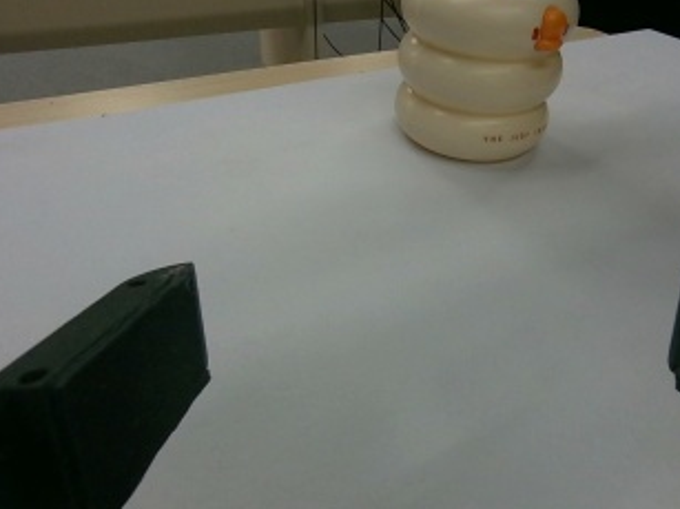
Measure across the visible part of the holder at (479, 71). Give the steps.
Real size ≈ 9.5 cm
Edges: (402, 69), (561, 69)
Size in pixels = 561 - 402 = 159 px
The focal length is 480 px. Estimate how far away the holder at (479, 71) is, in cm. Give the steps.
Distance from the camera = focal length × real size / size in pixels = 480 × 9.5 / 159 = 28.7 cm
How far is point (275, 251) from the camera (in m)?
0.237
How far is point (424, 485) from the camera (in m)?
0.156
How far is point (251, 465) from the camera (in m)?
0.156
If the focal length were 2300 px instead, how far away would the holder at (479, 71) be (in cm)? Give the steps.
Distance from the camera = focal length × real size / size in pixels = 2300 × 9.5 / 159 = 137.4 cm
